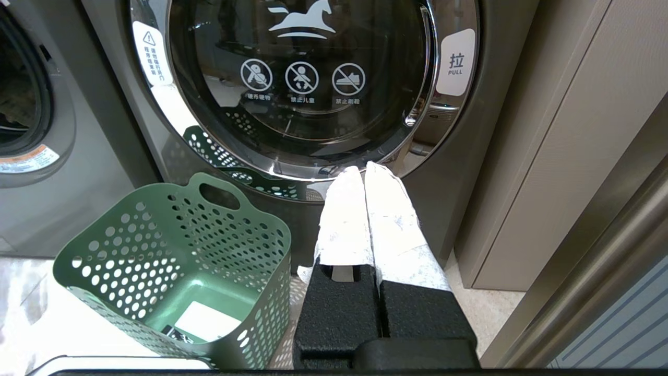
[request] Where, right or left, would the white label at (457,45) be in a left-right mirrored copy of the picture?
[reply] left
[request] Which side of the image centre has room free of the white label at (457,45), left or right?
[reply] left
[request] If the green laundry basket at (177,264) were slid sideways to the nearer side edge of the photo, which edge would it reach, right or left?
[reply] left
[request] To put the green laundry basket at (177,264) dead centre, is aiming the camera a bit more to the left the correct fix?
[reply] yes
